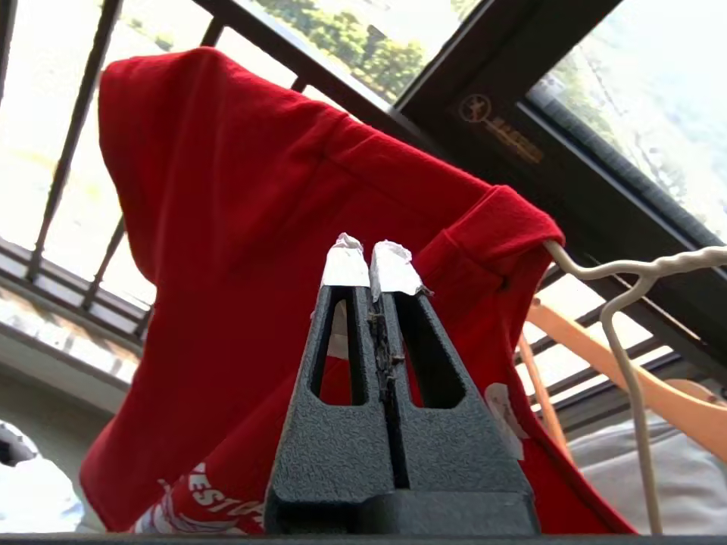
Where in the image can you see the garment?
(232, 190)

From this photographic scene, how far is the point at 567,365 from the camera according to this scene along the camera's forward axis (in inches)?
39.73

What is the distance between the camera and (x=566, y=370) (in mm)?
1015

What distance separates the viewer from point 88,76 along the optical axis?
28.56 inches

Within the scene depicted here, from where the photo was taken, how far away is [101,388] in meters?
1.086

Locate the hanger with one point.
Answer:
(641, 266)

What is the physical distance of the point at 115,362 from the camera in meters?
1.052

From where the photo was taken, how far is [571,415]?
3.309 ft

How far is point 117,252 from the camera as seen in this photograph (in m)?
0.956
